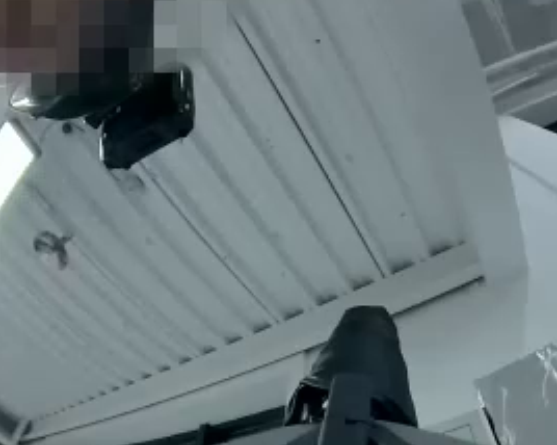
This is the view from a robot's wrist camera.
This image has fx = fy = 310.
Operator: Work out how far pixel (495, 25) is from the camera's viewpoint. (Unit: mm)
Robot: Approximately 2625 millimeters.
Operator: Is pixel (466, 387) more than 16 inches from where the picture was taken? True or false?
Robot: true
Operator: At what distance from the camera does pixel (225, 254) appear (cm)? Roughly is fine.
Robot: 173 centimeters, roughly.
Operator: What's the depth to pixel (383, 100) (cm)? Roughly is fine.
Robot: Roughly 128 centimeters from the viewpoint.
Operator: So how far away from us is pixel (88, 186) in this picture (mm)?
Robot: Looks like 1619 millimeters.
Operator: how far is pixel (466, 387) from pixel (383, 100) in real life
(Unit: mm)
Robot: ~1258 millimeters
